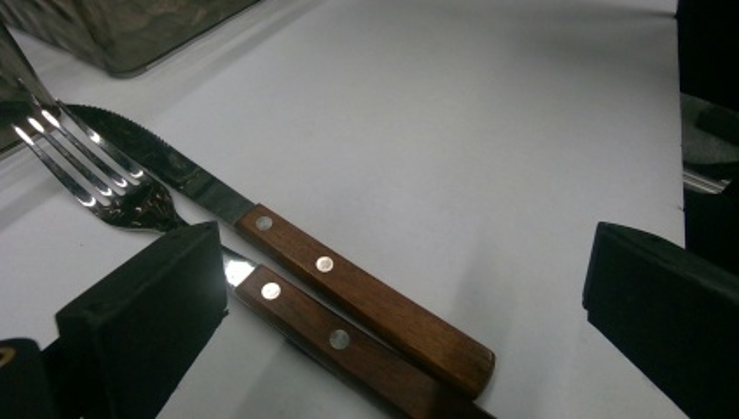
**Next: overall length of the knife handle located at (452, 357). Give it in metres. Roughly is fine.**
I'd guess 0.10 m.

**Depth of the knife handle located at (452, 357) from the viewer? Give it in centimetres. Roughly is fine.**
Roughly 11 cm from the viewpoint.

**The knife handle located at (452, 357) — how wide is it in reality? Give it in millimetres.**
roughly 13 mm

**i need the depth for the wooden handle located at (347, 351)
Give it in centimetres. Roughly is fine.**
11 cm or so.

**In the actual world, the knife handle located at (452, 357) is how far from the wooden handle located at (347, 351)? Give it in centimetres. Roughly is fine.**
Best guess: 3 cm.

